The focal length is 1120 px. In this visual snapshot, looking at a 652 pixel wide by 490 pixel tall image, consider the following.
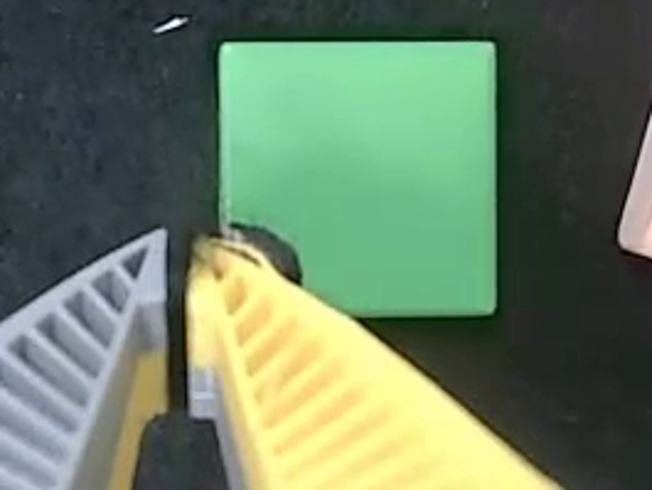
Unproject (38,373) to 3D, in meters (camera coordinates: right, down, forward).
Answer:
(-0.027, 0.012, 0.106)

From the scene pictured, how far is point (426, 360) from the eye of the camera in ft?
0.512

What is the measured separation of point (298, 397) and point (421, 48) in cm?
5.4

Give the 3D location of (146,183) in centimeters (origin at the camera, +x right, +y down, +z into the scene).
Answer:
(-2.4, -0.8, 15.0)

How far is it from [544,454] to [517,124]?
44 millimetres

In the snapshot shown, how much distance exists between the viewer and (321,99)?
14.0cm

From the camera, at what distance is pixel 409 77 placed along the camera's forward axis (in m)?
0.141

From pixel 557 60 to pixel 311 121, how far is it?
1.42 inches

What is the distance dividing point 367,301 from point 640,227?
0.038 meters

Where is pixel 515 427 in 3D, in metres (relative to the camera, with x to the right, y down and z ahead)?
(0.025, 0.024, 0.158)

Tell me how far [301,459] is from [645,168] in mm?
75

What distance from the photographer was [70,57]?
0.147 meters

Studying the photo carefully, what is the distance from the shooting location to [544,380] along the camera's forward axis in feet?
0.517

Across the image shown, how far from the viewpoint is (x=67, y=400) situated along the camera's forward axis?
0.103 m

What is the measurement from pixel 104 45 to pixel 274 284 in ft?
0.147

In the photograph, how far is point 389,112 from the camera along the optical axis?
0.141 metres

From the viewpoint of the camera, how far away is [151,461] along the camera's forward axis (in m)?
0.154

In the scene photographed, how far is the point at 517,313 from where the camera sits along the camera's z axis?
0.156 metres
